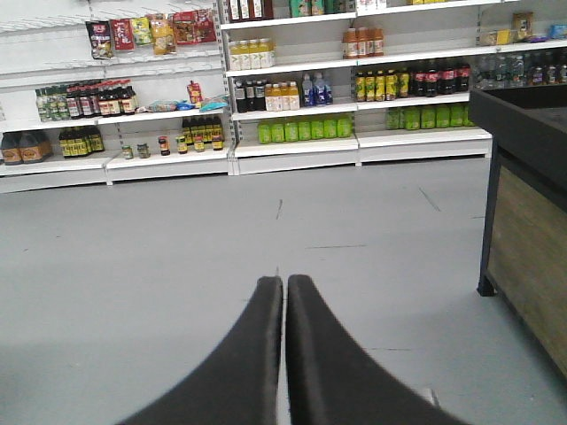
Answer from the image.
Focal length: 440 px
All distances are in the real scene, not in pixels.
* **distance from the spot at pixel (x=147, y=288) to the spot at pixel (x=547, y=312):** 146 cm
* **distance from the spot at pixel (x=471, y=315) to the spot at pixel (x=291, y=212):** 116 cm
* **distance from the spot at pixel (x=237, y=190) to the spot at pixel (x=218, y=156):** 40 cm
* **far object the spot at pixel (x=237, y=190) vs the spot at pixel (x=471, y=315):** the spot at pixel (x=237, y=190)
